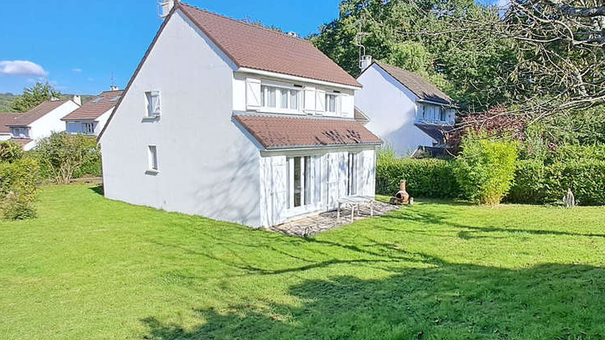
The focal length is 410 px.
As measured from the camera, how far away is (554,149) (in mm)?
18000

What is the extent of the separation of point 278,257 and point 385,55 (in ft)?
107

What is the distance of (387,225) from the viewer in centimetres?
1379

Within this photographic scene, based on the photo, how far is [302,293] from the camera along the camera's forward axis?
7694mm

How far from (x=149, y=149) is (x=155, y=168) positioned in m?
0.84

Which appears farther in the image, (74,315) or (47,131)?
(47,131)

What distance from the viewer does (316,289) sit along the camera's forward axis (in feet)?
26.0

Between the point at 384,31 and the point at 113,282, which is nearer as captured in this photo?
the point at 113,282

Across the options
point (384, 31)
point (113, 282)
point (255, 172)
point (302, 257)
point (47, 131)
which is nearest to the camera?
point (113, 282)

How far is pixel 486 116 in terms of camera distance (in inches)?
250

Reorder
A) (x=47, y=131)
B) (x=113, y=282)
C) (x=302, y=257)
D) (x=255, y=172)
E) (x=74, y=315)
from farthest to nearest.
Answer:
(x=47, y=131), (x=255, y=172), (x=302, y=257), (x=113, y=282), (x=74, y=315)

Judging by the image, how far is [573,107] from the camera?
507 cm

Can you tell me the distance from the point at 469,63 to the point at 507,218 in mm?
22666

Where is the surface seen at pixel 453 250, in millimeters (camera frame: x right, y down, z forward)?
(3881, 2050, 10137)

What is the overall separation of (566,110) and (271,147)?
9272 millimetres

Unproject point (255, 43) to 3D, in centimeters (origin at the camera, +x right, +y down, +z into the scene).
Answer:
(-181, -507, 1719)

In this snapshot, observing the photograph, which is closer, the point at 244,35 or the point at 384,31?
the point at 244,35

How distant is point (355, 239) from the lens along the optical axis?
1217 centimetres

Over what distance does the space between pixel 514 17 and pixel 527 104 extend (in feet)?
8.34

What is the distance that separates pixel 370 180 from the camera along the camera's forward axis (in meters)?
19.2

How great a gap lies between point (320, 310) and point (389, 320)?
1307 mm

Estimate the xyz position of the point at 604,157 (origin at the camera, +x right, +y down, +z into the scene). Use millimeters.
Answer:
(12628, -493, 16272)

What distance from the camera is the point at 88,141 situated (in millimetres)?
28974
